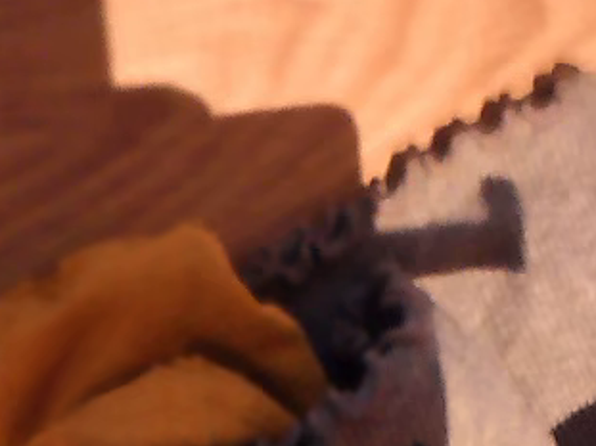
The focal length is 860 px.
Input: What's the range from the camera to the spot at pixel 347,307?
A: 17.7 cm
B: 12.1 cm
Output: A
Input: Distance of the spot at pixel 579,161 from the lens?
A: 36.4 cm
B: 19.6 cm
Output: B
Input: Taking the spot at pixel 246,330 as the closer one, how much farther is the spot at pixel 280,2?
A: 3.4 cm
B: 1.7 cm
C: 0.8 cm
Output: A
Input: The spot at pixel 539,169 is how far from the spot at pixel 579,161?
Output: 1.0 cm.
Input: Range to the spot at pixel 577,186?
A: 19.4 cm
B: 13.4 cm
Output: A
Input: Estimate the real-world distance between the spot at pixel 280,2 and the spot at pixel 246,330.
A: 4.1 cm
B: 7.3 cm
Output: B
